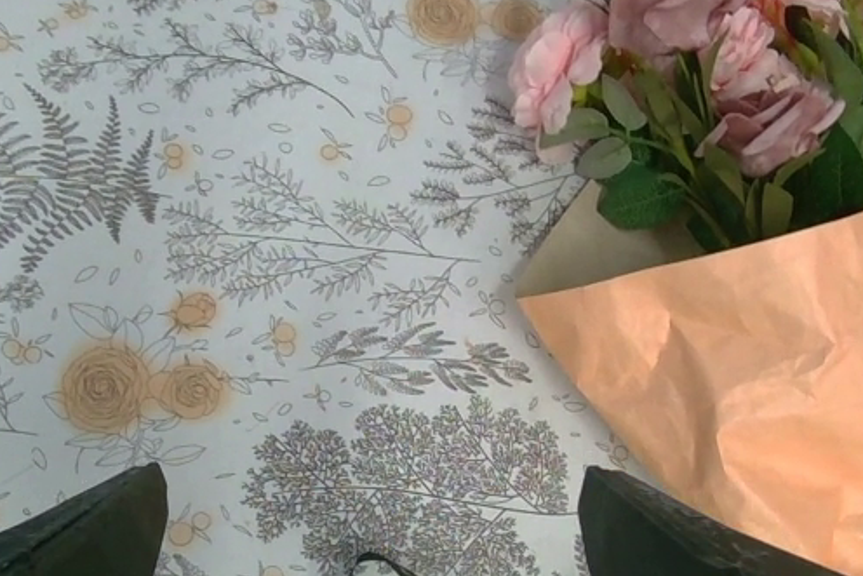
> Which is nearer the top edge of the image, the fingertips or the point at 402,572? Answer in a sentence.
The fingertips are nearer the top of the image than the point at 402,572.
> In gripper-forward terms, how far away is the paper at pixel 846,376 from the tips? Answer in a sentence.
Only counting the approach direction, the paper at pixel 846,376 is forward of the fingertip plane by 10.9 cm.
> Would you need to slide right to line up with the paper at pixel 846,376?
Yes.
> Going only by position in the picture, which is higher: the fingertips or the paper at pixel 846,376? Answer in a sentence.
In the picture, the paper at pixel 846,376 appears higher than the fingertips.
